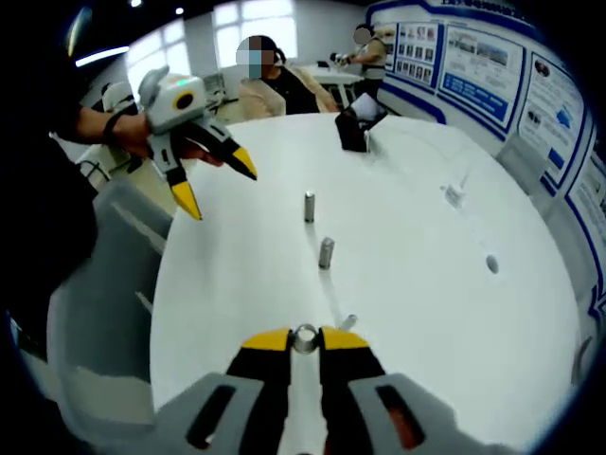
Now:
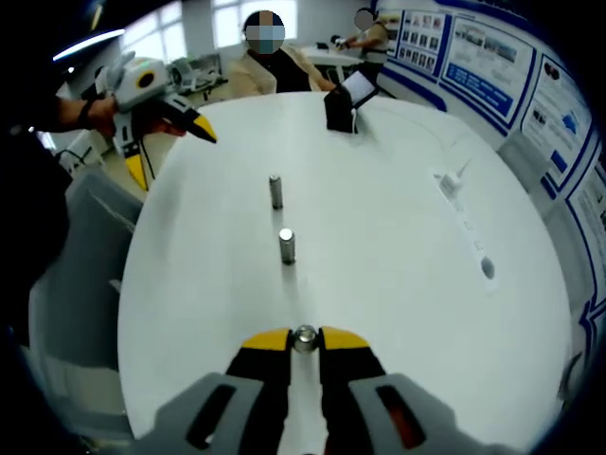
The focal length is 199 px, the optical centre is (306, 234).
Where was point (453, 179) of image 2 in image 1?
[456, 189]
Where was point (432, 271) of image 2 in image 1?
[445, 270]
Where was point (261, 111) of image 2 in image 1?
[278, 133]
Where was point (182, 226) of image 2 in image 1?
[217, 239]
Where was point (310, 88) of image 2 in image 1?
[318, 109]
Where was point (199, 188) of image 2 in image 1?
[230, 204]
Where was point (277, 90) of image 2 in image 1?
[287, 111]
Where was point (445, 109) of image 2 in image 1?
[444, 120]
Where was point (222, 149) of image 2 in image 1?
hidden
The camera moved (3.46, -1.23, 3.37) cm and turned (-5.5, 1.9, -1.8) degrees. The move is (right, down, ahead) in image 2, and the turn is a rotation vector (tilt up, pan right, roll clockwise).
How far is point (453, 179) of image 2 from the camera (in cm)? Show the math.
Match in image 1: (456, 189)
Lens distortion: too large to triangulate
Depth ≈ 28.1 cm
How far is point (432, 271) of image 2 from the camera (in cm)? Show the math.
Match in image 1: (445, 270)
Lens distortion: too large to triangulate
Depth ≈ 23.0 cm
